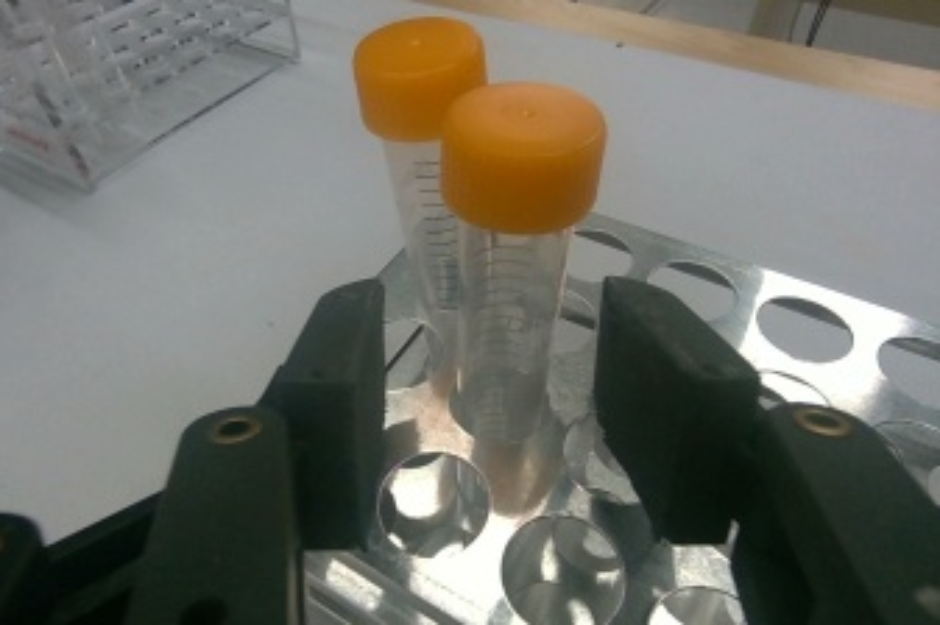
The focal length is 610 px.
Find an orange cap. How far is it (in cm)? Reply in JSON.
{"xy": [422, 57], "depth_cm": 9.1}
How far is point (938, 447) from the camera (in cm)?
10.4
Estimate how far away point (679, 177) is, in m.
0.281
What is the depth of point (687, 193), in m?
0.273
